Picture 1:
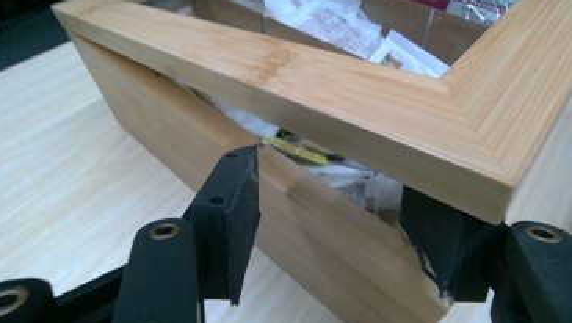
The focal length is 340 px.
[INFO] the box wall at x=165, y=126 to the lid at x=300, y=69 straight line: 105 mm
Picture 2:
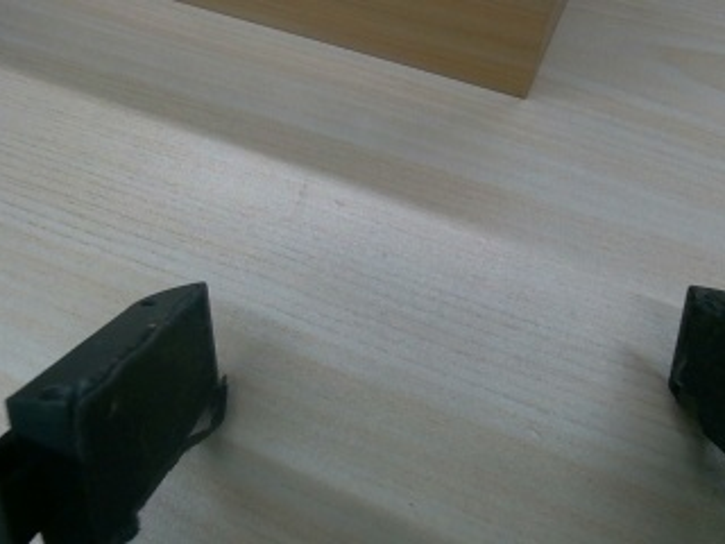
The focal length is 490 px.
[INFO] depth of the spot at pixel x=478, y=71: 132 mm
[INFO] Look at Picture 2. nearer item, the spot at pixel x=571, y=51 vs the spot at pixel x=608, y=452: The spot at pixel x=608, y=452
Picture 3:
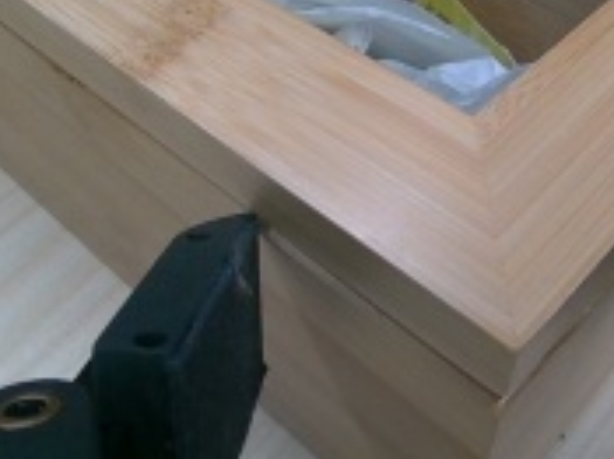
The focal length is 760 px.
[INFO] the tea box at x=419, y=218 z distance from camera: 88 mm
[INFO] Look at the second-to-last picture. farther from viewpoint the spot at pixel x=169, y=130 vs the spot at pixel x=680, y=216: The spot at pixel x=169, y=130
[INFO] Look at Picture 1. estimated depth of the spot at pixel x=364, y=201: 109 mm
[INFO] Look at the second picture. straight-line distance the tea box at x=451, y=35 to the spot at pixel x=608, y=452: 105 mm
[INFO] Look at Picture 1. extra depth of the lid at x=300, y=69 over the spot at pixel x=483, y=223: 22 mm
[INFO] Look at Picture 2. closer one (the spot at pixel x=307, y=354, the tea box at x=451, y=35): The spot at pixel x=307, y=354
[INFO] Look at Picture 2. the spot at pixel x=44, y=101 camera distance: 142 mm
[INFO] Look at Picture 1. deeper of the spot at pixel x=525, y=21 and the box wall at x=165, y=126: The box wall at x=165, y=126
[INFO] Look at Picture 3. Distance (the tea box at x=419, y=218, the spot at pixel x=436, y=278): 8 mm
